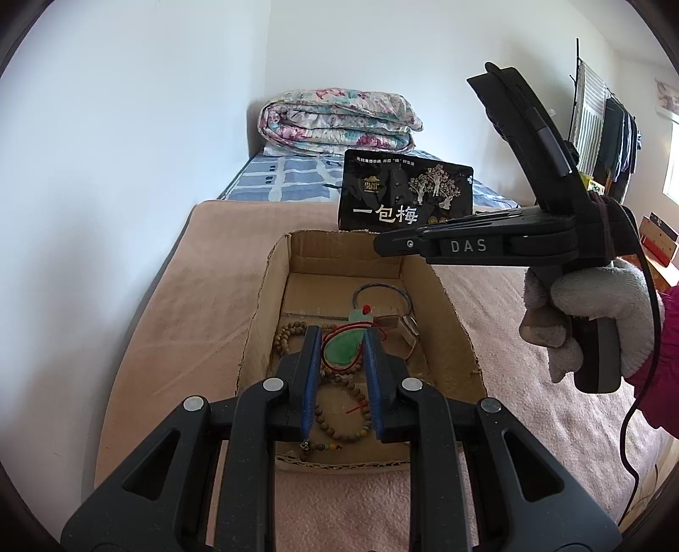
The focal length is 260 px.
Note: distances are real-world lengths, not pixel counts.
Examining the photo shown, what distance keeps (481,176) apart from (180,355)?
2.126 metres

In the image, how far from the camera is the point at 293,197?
2.024ft

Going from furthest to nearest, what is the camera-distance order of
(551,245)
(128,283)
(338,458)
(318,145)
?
(318,145)
(128,283)
(338,458)
(551,245)

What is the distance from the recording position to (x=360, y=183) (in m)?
0.395

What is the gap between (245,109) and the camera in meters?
0.856

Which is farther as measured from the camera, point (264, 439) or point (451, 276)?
point (451, 276)

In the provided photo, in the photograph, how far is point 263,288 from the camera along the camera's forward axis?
22.9 cm

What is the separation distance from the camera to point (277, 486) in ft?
0.453

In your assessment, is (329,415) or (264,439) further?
(329,415)

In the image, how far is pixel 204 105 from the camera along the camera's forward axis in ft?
1.482

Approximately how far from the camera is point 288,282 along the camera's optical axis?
323 millimetres

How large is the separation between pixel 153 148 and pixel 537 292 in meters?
0.467

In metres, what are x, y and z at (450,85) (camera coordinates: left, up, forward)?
(-0.727, 1.207, 1.314)

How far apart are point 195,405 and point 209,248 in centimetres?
37.1

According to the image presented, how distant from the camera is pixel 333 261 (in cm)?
33.7

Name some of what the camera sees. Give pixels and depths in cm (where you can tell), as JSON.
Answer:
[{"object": "folded floral quilt", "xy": [339, 121], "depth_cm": 99.9}, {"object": "open cardboard box", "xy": [254, 314]}, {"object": "black snack bag", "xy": [405, 195], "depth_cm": 40.9}, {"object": "green jade pendant", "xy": [346, 348], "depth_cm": 12.4}, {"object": "pink blanket", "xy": [191, 306], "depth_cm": 27.8}, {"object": "clothes rack", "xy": [602, 123]}]

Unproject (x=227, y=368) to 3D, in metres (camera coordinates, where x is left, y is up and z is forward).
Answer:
(0.107, -0.095, 0.219)

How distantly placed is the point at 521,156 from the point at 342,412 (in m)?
0.213
